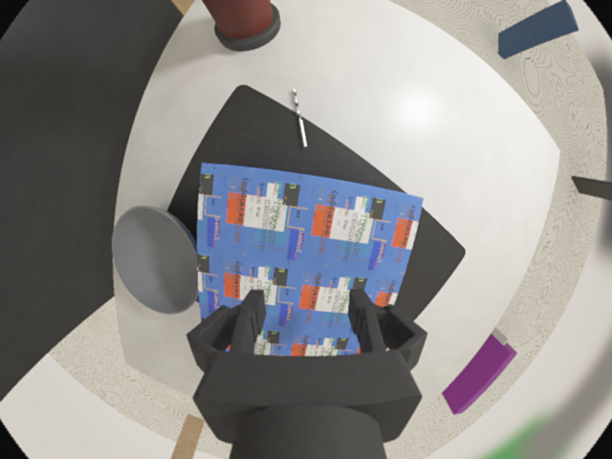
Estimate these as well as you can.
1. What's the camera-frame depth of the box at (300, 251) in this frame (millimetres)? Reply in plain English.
Around 198 millimeters.
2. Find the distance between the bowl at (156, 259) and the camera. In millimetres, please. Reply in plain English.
The camera is 286 millimeters from the bowl at (156, 259).
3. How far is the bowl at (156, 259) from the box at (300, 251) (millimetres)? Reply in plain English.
242 millimeters
